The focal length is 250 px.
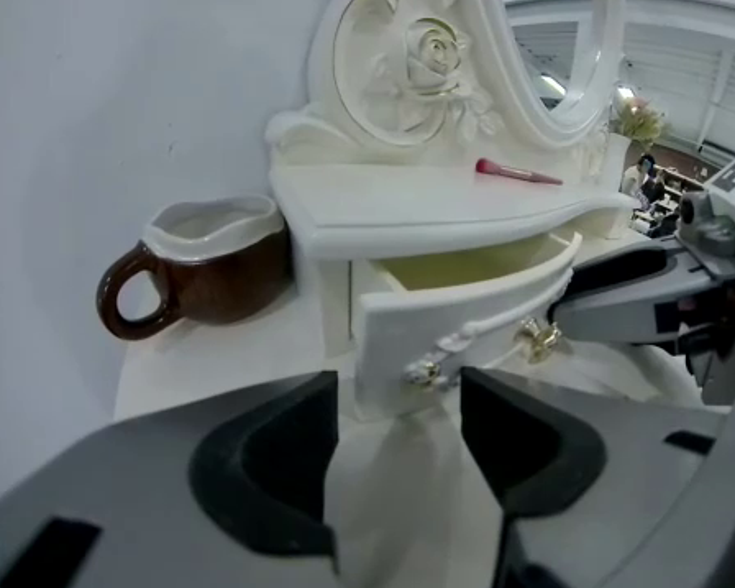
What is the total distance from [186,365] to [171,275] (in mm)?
55

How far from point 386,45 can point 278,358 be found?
23.4cm

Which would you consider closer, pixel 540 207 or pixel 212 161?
pixel 540 207

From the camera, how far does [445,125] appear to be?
0.196 m

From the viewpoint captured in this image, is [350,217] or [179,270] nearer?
[350,217]

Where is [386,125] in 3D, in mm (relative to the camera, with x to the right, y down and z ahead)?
(13, -140, 177)

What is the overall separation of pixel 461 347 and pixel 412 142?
0.184 meters

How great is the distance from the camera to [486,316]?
91mm

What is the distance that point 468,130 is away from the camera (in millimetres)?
207

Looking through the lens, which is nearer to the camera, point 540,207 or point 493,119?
point 540,207

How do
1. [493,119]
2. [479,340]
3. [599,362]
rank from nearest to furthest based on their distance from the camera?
1. [479,340]
2. [599,362]
3. [493,119]

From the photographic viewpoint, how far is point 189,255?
0.120 m

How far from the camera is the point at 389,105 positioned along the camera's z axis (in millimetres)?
167

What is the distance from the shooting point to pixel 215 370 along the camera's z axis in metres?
0.138

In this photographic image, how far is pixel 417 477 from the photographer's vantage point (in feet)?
0.328

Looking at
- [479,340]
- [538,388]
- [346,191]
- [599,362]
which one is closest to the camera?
[538,388]

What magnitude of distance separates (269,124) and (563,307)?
246 mm

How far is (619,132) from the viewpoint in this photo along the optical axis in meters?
0.353

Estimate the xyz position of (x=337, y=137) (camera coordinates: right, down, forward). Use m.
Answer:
(-0.026, -0.117, 0.164)

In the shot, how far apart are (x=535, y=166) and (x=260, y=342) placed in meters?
0.403

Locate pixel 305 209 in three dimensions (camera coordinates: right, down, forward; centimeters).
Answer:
(-2.4, -3.1, 8.9)

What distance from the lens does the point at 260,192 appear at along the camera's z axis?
0.193 metres

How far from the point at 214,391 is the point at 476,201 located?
0.592 ft
